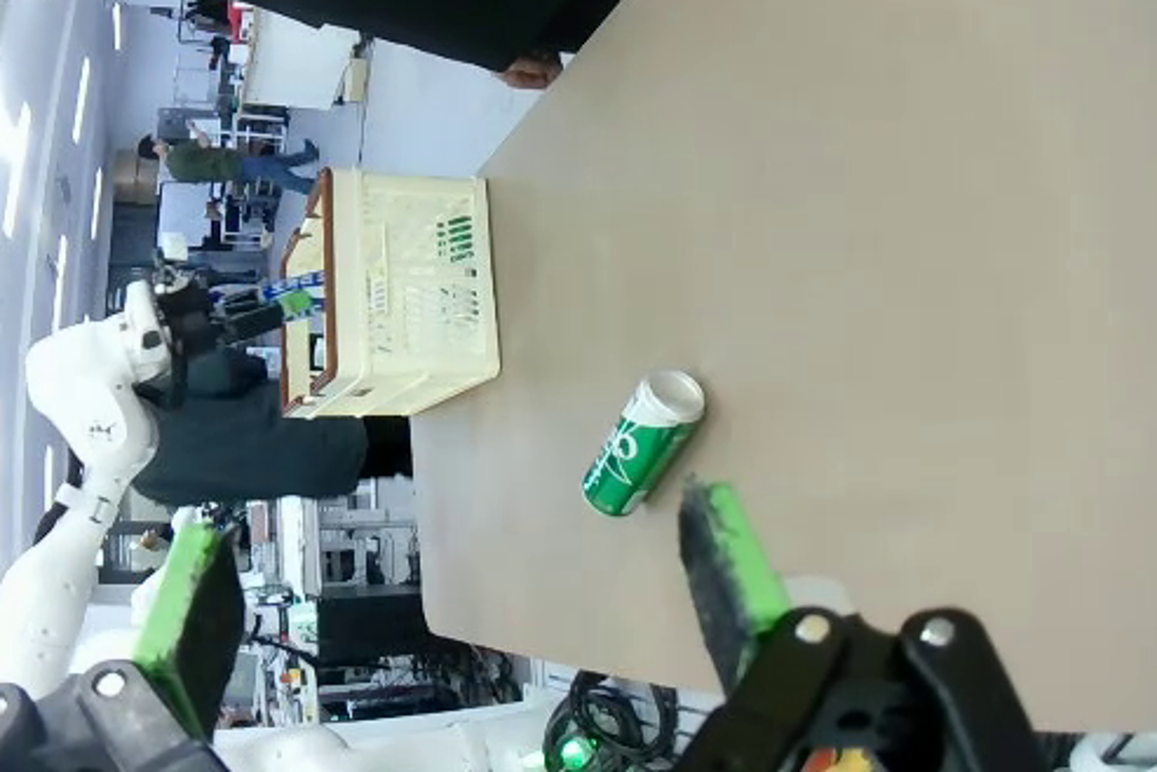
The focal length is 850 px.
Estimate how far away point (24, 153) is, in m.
4.421
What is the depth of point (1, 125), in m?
4.078
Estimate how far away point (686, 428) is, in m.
0.592
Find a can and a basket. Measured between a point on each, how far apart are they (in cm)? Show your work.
Can: at (665, 409), depth ≈ 58.5 cm
Basket: at (400, 245), depth ≈ 97.6 cm
Offset in the image plane ≈ 25.7 cm
Depth offset = 97.6 − 58.5 = 39.1 cm
Distance = √(offset in the image plane² + depth offset²) = √(25.7² + 39.1²) = 46.8 cm
